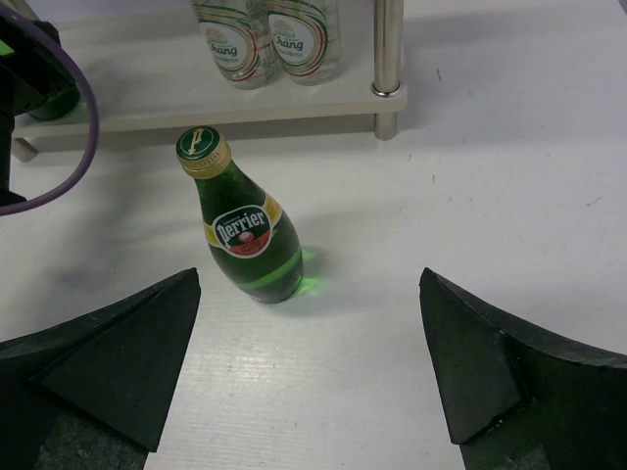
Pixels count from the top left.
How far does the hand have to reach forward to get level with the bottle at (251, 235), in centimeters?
8.2 centimeters.
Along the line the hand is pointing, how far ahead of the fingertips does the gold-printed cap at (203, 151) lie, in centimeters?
8.3 centimeters.
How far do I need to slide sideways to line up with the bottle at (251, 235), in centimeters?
4.2 centimeters to the left.
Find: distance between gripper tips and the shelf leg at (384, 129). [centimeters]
30.7 centimeters.
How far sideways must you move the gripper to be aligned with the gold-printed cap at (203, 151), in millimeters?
58 millimeters to the left.
